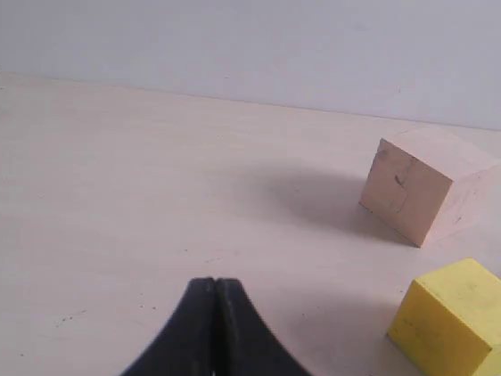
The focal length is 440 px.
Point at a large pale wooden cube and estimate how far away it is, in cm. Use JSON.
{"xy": [425, 183], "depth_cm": 39.1}
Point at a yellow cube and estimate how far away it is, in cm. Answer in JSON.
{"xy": [453, 325], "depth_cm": 27.2}
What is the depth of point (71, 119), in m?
0.563
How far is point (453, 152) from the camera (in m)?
0.406
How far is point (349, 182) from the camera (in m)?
0.496
